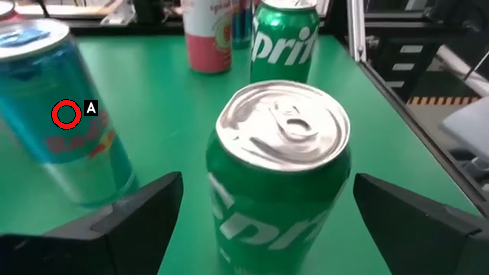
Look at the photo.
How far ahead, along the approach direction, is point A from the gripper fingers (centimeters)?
4

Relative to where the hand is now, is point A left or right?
left

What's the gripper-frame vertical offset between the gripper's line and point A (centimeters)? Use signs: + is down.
-2

